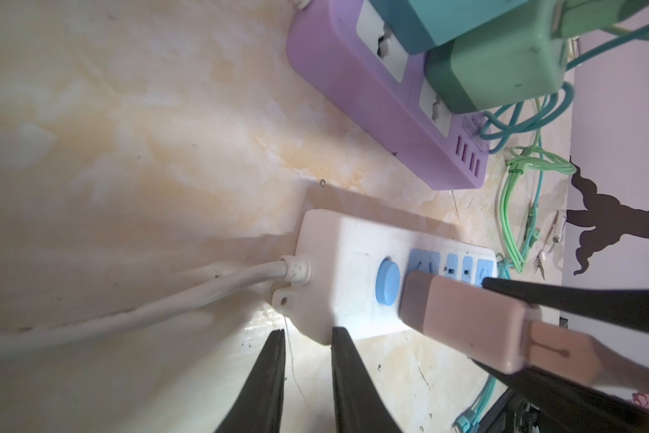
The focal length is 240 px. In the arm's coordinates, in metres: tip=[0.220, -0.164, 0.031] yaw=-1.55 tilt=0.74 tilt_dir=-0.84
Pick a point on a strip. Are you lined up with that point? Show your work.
Strip: pixel (339, 270)
Where the gripper would land, going straight down: (277, 322)
Error right in the image ≈ 0.014 m
Error up in the image ≈ 0.027 m
Image right, in the arm's axes = (cos(yaw), sin(yaw)) = (cos(-1.55), sin(-1.55)) = (0.021, -1.000)
Image up, in the arm's axes = (-sin(yaw), cos(yaw)) = (1.000, 0.021)
Move = error right × image right + error up × image up = 0.014 × (0.021, -1.000) + 0.027 × (1.000, 0.021) = (0.027, -0.013) m
Goal = tip + move = (0.220, -0.164) + (0.027, -0.013) = (0.247, -0.177) m
Length of the move = √(0.027² + (-0.013)²) = 0.030 m
Lined up (within 0.02 m)? 0.030 ≥ 0.02, so no
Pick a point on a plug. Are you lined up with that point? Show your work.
Plug: pixel (462, 318)
Where the gripper would land, going straight down: (277, 322)
Error right in the image ≈ 0.057 m
Error up in the image ≈ 0.007 m
Image right, in the arm's axes = (cos(yaw), sin(yaw)) = (cos(-1.55), sin(-1.55)) = (0.021, -1.000)
Image up, in the arm's axes = (-sin(yaw), cos(yaw)) = (1.000, 0.021)
Move = error right × image right + error up × image up = 0.057 × (0.021, -1.000) + 0.007 × (1.000, 0.021) = (0.008, -0.057) m
Goal = tip + move = (0.220, -0.164) + (0.008, -0.057) = (0.228, -0.221) m
Length of the move = √(0.008² + (-0.057)²) = 0.058 m
Lined up (within 0.02 m)? 0.058 ≥ 0.02, so no
